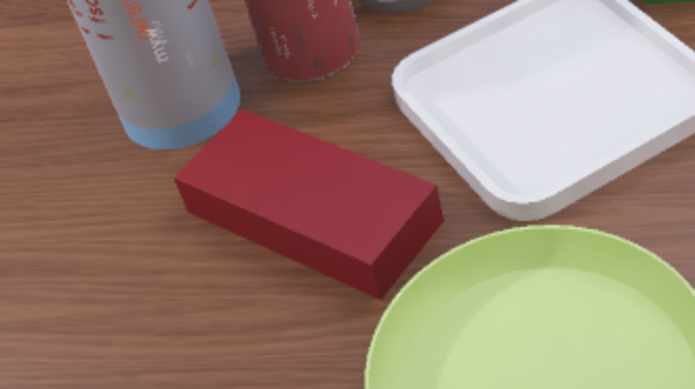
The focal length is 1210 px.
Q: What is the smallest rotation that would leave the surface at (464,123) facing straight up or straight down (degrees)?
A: 0
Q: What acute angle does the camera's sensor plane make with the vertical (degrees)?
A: 46
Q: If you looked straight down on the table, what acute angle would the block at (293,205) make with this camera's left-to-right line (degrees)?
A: 36
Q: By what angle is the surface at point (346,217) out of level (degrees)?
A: 0
